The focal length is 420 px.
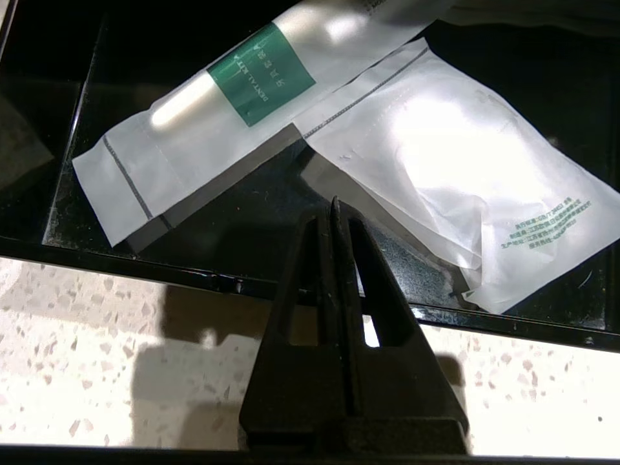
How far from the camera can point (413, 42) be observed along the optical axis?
14.7 cm

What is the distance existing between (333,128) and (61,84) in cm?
9.8

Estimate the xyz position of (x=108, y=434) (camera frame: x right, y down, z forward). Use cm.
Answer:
(-6.9, 6.9, 13.9)

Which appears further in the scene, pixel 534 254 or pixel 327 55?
pixel 327 55

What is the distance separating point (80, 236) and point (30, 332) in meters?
0.041

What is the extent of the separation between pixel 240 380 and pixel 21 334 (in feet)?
0.267

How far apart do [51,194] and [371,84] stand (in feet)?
0.386

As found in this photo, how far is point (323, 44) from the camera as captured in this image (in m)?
0.144

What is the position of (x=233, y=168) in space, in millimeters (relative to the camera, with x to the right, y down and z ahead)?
(-28, -23, 153)

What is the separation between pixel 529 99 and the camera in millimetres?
159

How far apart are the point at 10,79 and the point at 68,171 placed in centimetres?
3.6

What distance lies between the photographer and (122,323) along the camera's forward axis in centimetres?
14.7

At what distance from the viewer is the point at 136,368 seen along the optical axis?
14.4 centimetres

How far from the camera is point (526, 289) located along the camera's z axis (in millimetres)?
122

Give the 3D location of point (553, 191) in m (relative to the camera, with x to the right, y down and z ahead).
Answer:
(0.069, -0.012, 0.122)

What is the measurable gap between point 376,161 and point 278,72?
4.9cm

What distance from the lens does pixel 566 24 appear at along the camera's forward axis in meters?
0.158

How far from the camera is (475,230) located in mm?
126

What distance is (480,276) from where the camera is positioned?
0.411 feet

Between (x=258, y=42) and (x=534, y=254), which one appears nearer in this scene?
(x=534, y=254)

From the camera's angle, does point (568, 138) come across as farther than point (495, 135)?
Yes
